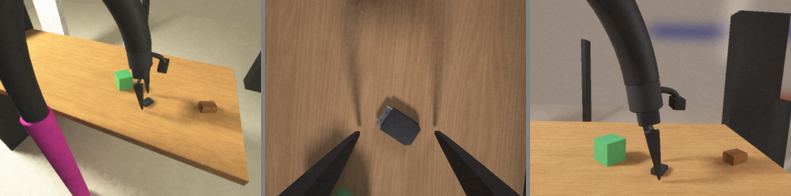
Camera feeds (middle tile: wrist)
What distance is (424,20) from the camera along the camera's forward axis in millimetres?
142

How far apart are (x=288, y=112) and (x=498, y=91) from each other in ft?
0.831

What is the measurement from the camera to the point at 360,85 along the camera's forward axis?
144 mm

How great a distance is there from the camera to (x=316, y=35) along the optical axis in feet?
0.473

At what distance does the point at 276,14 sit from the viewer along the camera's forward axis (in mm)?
145

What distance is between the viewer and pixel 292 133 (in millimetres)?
145

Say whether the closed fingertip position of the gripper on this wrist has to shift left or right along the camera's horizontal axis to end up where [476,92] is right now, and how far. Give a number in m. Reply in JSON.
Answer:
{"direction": "right", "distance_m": 0.094}

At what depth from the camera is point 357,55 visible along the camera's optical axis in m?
0.144

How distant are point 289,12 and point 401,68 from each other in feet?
0.499

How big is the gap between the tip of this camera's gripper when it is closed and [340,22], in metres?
0.147

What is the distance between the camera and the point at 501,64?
141 mm

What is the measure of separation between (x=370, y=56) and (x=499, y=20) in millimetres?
158

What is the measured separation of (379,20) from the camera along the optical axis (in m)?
0.143

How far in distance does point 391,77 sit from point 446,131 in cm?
9.3

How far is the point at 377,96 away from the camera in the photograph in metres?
0.144

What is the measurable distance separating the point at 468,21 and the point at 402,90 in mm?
112

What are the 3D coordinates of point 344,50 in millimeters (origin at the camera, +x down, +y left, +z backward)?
(-57, 62, -144)

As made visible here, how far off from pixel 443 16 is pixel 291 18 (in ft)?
0.596

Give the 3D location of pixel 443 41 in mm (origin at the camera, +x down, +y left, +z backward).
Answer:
(-68, -57, -142)

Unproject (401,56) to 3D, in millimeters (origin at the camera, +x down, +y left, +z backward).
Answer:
(-50, -7, -143)

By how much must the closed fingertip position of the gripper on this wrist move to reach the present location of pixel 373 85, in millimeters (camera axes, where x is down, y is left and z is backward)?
(-55, 28, -6)
